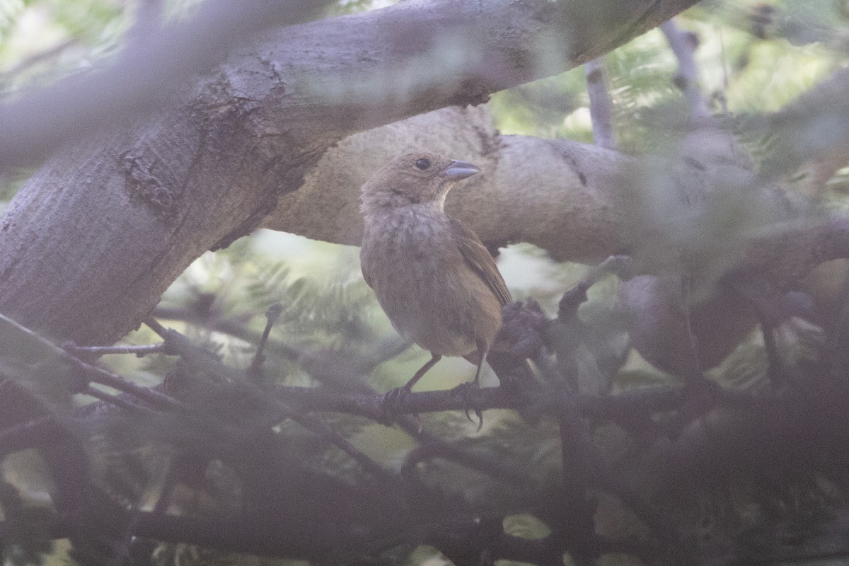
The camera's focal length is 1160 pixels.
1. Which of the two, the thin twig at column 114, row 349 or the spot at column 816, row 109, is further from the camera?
The thin twig at column 114, row 349.
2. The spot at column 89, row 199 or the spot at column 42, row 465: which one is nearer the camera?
The spot at column 42, row 465.
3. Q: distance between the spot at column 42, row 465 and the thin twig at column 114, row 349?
5.2 cm.
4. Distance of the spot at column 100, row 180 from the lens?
50.0 cm.
